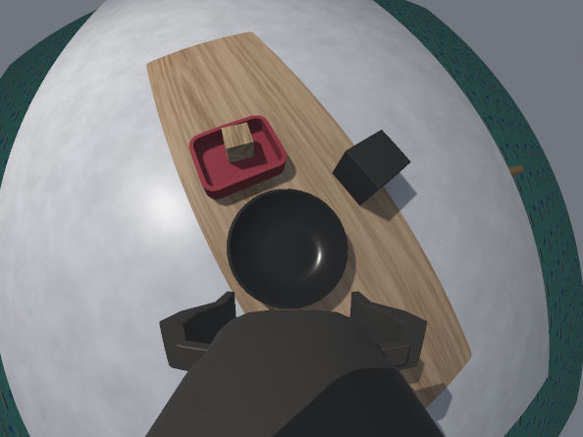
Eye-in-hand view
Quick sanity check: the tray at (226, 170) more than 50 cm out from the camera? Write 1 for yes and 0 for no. 0
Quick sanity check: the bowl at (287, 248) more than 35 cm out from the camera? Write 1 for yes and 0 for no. 0
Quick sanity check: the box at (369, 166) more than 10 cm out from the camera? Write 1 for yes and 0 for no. 1
